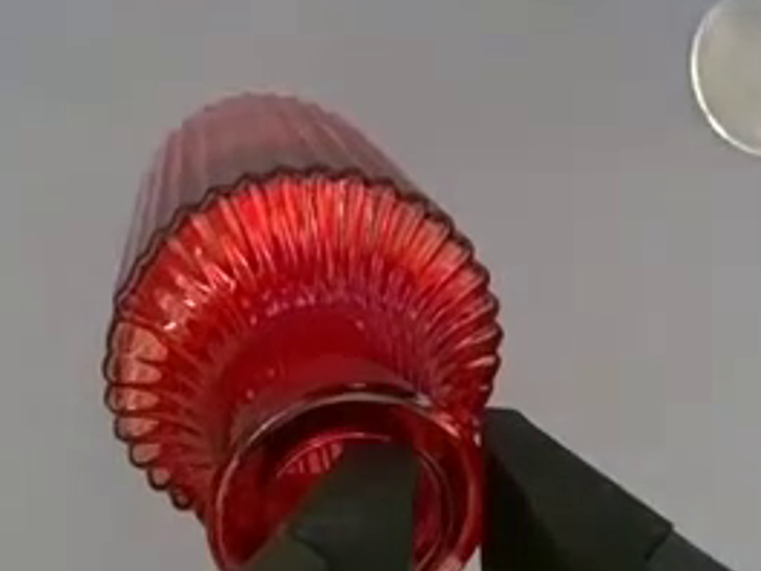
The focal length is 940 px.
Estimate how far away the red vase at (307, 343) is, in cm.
12.0
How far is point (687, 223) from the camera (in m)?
0.310
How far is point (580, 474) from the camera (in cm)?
8.7
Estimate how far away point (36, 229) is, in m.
0.262
